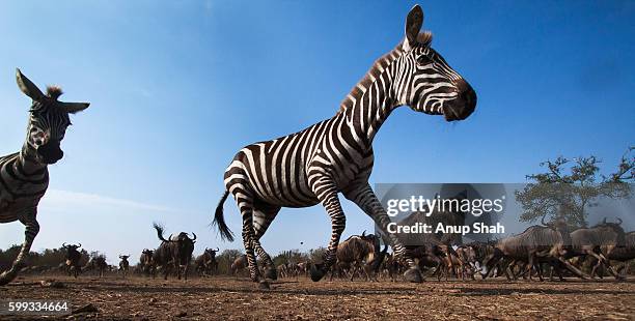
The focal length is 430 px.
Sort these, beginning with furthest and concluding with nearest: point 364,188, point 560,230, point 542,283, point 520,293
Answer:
point 560,230 → point 542,283 → point 364,188 → point 520,293

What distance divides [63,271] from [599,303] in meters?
35.1

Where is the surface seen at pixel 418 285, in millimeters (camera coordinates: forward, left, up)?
(6277, -1480, -1829)

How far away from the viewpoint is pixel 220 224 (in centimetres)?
835

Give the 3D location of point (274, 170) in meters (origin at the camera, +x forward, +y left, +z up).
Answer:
(6.60, 0.66, -0.15)

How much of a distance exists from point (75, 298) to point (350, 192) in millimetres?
3658

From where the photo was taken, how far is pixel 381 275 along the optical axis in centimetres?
2156

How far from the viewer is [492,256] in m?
17.8

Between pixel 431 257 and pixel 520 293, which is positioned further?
pixel 431 257

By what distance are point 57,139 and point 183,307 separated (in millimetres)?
4267

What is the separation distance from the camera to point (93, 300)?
12.6 feet

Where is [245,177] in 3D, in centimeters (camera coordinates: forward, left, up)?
(699, 118, -28)

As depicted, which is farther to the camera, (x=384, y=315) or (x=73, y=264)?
(x=73, y=264)

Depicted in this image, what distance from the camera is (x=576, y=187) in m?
36.0

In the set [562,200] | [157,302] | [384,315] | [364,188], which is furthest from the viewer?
[562,200]

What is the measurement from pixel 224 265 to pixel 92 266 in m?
9.48

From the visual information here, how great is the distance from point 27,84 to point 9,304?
173 inches

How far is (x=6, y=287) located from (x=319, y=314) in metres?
5.48

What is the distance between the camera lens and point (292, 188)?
6430 mm

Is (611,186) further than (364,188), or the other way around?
(611,186)

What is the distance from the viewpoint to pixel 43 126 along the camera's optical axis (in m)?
6.39

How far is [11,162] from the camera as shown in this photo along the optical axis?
22.7 ft

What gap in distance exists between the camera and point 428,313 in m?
3.17
